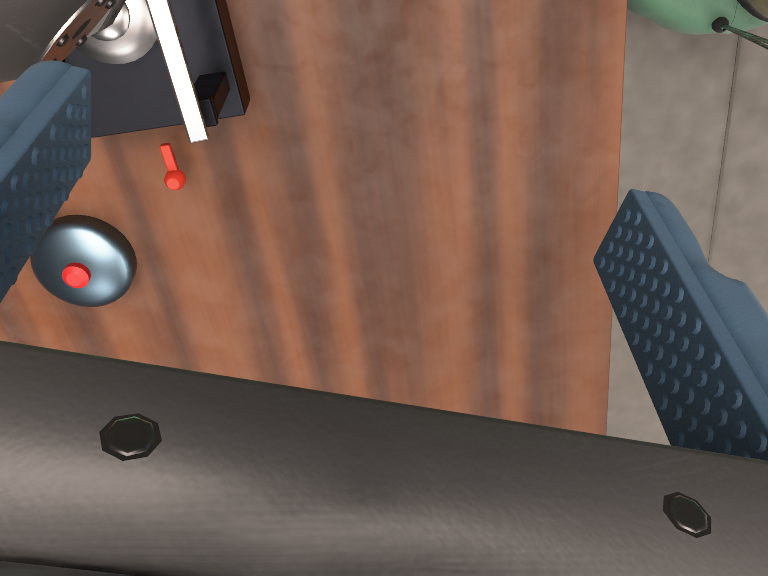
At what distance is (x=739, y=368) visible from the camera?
0.111 m

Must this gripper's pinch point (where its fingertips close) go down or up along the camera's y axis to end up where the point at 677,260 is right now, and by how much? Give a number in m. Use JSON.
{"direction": "down", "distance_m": 0.019}

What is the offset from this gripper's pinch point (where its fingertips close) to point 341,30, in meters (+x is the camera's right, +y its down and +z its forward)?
(-0.037, -0.219, 0.527)

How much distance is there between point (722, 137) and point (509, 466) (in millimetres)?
1816

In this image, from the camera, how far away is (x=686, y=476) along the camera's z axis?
0.232 ft

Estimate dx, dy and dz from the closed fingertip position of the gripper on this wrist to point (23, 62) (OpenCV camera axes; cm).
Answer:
(-9.4, -3.7, 4.4)

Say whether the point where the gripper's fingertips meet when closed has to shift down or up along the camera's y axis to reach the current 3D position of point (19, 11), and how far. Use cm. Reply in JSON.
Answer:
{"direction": "up", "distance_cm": 4.5}

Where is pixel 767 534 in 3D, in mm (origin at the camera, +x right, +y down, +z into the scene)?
(36, 23, 67)

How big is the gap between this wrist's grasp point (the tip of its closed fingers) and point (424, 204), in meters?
0.638

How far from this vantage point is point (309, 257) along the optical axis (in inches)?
32.12

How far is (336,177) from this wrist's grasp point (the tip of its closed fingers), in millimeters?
620

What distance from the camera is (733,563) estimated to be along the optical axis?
6.4 centimetres

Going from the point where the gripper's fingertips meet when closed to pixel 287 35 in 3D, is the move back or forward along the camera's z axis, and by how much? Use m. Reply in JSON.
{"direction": "forward", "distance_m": 0.528}

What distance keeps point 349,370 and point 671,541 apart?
33.62 inches

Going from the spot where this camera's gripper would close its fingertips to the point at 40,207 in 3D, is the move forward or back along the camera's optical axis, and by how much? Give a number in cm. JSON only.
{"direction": "back", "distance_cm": 3.2}

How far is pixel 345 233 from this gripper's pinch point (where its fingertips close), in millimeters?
652

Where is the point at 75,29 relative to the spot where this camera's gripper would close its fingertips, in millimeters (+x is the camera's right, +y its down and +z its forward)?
(-83, -49, 52)

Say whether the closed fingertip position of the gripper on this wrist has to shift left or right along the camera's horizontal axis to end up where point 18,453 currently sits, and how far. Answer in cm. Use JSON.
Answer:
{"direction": "left", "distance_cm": 2.4}

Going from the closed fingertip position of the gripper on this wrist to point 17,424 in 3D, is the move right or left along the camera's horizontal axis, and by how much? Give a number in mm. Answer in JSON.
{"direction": "left", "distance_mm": 25}

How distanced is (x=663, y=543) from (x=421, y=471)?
0.022 meters
